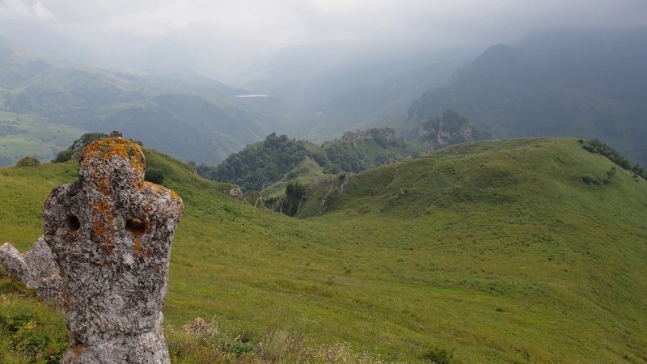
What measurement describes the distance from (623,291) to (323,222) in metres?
41.7

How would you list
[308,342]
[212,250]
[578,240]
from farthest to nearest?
[578,240]
[212,250]
[308,342]

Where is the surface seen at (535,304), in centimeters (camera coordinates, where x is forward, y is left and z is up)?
(3391, -1895, -1094)

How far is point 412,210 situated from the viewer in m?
64.8

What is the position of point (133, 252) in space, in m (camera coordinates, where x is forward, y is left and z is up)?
(6.90, 3.44, -1.29)

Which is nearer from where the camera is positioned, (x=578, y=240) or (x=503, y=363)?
(x=503, y=363)

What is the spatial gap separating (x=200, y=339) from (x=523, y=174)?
231 feet

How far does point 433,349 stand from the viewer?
18984 mm

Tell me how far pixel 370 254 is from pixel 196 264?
23214 millimetres

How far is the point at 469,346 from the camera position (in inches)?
869

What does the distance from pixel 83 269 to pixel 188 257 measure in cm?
2445

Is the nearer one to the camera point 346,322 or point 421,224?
point 346,322

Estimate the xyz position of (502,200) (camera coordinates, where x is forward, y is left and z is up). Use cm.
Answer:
(6194, -2921, -297)

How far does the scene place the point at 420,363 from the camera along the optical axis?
1650 centimetres

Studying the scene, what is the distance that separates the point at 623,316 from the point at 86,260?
45.4 metres

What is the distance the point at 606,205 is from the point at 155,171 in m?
71.0

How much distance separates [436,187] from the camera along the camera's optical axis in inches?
2741

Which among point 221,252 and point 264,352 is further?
point 221,252

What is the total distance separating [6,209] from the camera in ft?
95.7

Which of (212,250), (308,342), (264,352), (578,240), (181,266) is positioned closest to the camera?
(264,352)

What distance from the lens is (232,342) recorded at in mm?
11422

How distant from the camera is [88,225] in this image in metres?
6.77

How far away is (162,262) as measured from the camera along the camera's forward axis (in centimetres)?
722
